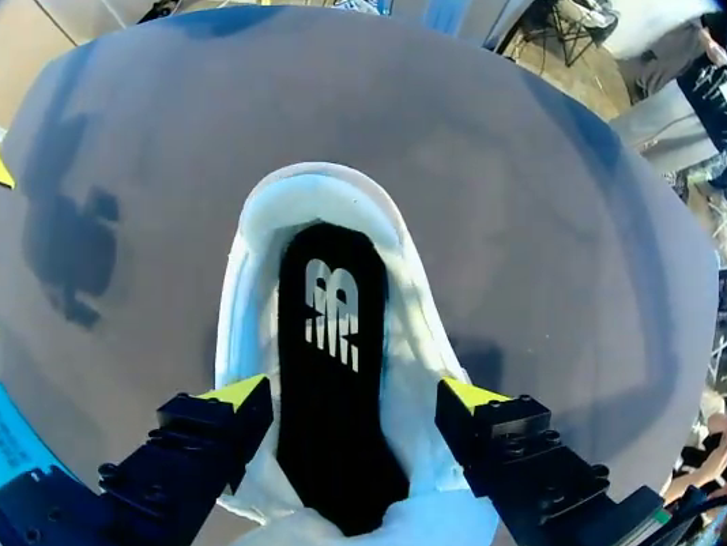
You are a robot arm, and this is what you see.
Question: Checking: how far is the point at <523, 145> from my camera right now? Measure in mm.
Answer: 215 millimeters

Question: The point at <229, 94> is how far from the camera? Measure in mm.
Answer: 201 millimeters

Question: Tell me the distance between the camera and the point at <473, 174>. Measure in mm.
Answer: 209 millimeters

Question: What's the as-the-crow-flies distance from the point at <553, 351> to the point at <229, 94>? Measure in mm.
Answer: 363 millimeters

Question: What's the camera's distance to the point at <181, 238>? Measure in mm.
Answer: 189 millimeters

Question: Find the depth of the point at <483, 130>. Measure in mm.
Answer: 213 millimeters

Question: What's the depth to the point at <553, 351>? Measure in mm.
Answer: 203 millimeters

